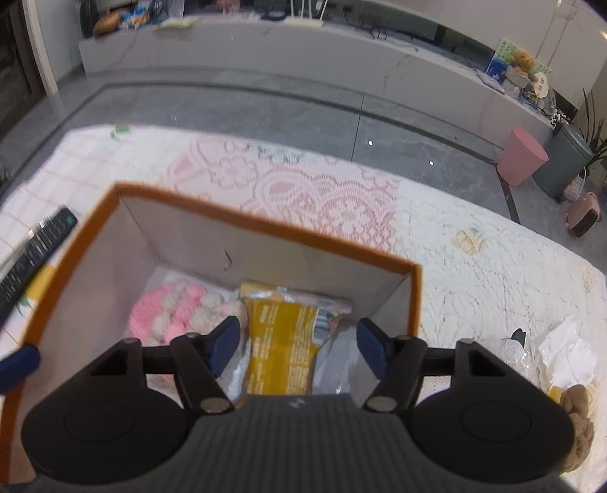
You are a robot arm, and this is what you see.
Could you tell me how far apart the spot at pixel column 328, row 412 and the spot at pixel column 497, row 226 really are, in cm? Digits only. 40.3
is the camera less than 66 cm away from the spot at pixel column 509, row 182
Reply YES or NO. NO
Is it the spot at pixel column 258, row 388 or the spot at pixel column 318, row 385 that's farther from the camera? spot at pixel column 318, row 385
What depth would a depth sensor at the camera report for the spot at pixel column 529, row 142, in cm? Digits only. 89.3
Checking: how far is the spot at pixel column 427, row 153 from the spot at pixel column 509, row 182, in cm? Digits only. 47.1
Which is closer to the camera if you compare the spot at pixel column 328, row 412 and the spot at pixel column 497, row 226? spot at pixel column 328, row 412
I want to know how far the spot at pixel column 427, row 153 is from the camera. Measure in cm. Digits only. 105.7
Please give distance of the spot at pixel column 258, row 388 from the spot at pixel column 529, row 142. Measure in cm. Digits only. 141.7
